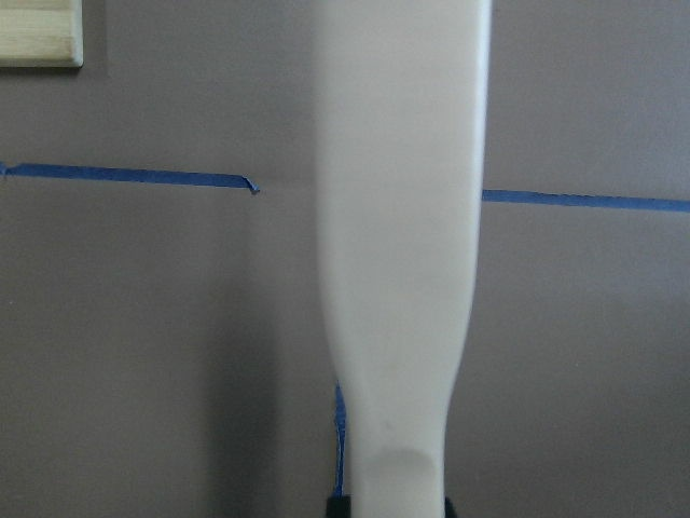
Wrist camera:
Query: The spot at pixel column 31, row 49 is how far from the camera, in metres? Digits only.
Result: 0.366
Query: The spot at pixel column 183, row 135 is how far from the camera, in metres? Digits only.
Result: 0.395
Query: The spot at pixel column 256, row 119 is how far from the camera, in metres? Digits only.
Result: 0.401
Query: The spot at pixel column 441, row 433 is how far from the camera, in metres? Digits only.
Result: 0.129
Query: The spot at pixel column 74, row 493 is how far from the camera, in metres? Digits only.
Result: 0.396
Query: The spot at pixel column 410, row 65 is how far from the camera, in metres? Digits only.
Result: 0.119
